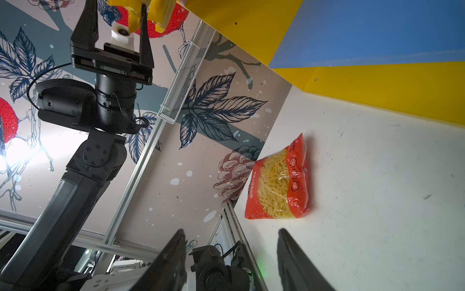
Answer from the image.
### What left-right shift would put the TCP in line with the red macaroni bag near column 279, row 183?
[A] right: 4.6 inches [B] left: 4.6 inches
A

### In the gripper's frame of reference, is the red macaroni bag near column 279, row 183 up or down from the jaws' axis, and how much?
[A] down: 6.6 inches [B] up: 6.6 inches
A

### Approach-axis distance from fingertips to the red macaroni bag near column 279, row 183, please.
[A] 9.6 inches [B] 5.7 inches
A

